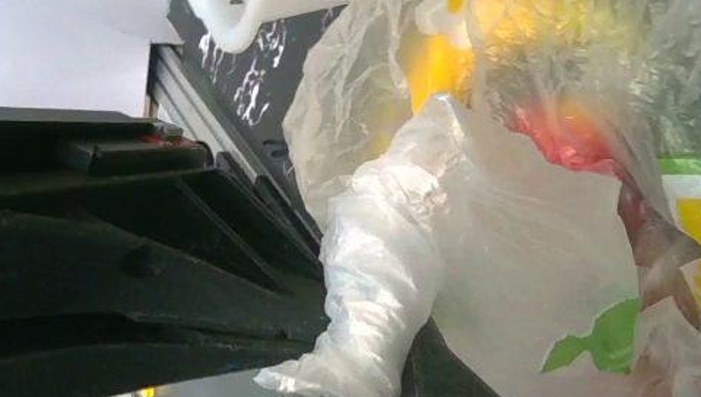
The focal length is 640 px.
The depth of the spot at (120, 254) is 14.3 cm.
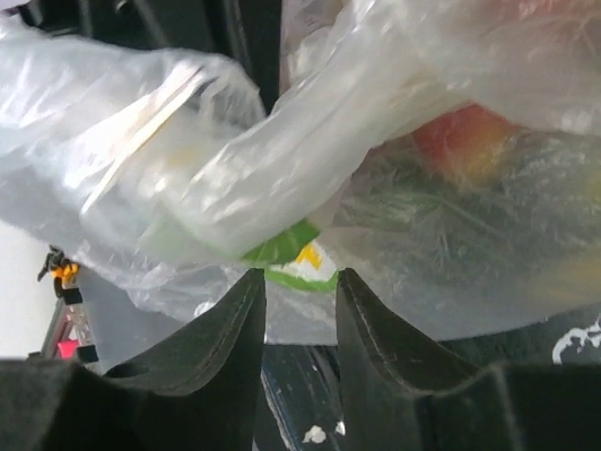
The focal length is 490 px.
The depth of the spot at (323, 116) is 11.6 cm.
